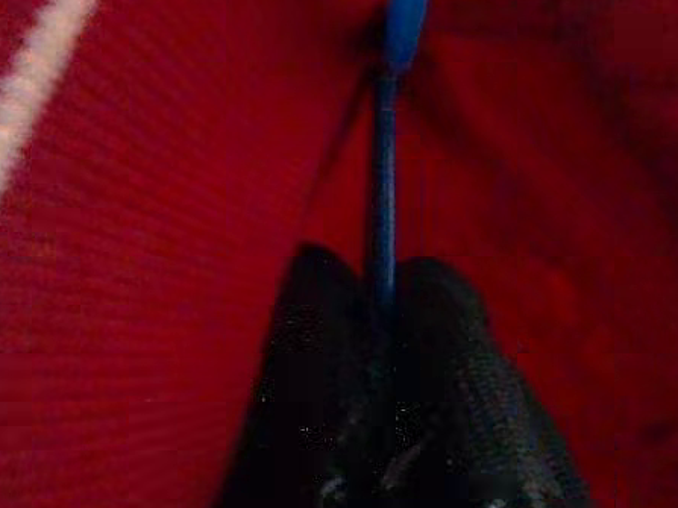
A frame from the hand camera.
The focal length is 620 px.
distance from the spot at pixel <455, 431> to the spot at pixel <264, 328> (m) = 0.023
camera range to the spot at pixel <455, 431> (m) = 0.058
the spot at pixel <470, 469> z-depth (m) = 0.055
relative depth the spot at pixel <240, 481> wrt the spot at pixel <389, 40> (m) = -0.036
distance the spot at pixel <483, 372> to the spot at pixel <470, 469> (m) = 0.011
